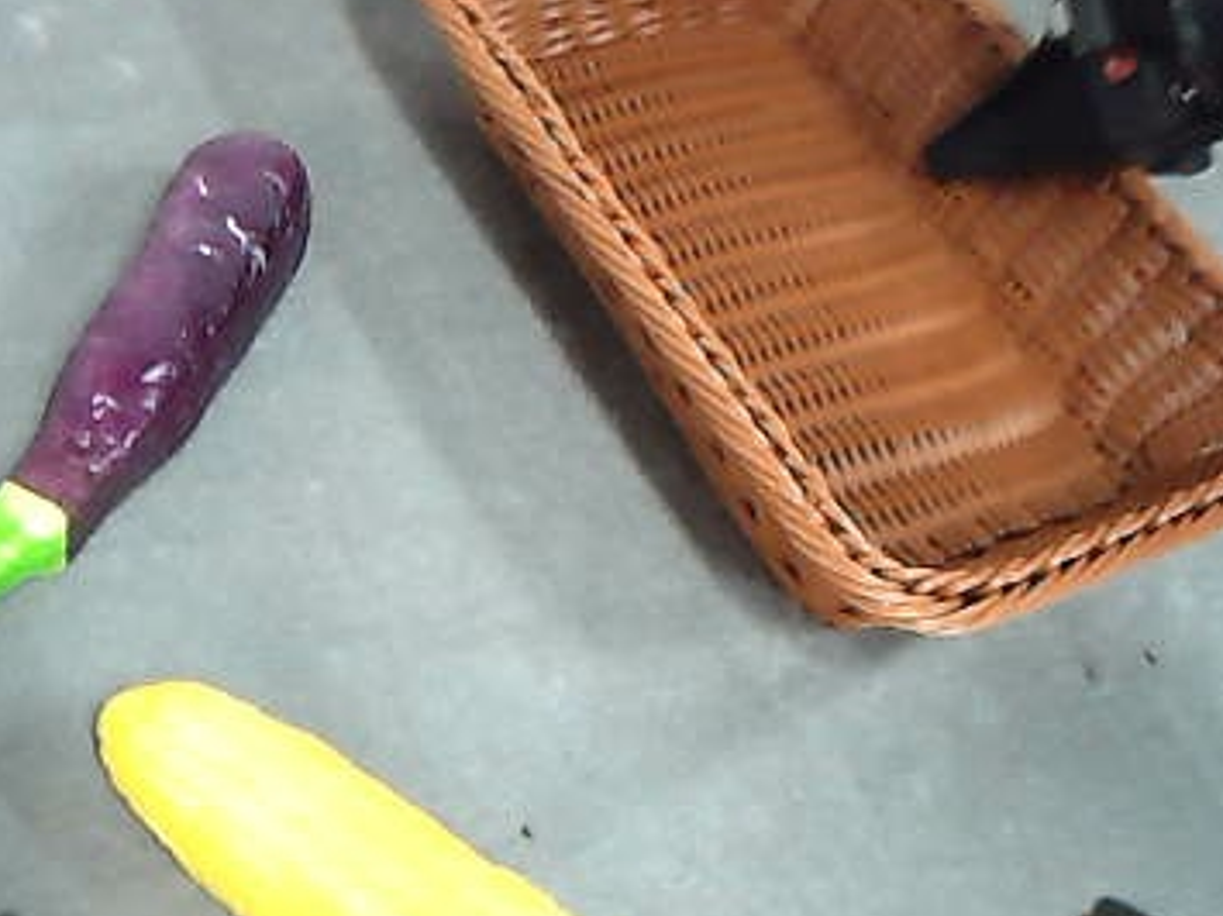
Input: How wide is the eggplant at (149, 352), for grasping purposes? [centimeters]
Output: 3.5 centimetres or so.
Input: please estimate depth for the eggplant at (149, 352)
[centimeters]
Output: It's about 39.3 centimetres away.
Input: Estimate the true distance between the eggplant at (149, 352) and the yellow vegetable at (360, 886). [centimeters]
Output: My estimate is 15.3 centimetres.
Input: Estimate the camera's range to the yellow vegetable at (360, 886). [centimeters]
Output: Somewhere near 32.8 centimetres.
